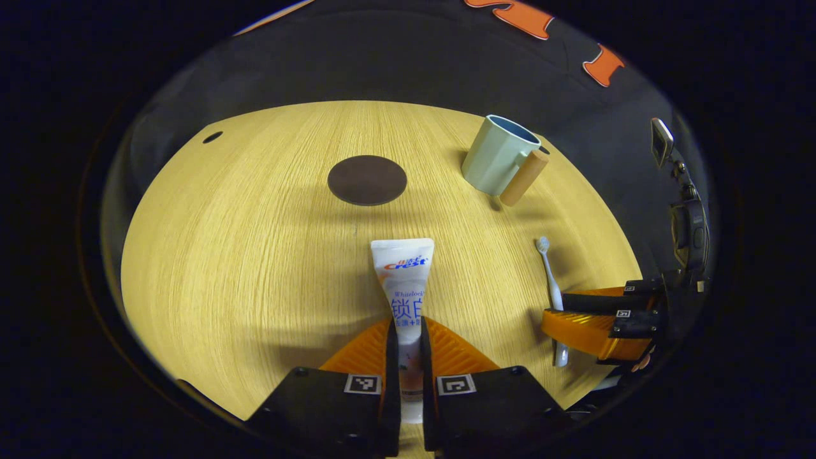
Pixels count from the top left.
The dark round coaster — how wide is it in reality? 9.5cm
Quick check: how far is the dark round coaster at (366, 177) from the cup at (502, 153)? 16.7cm
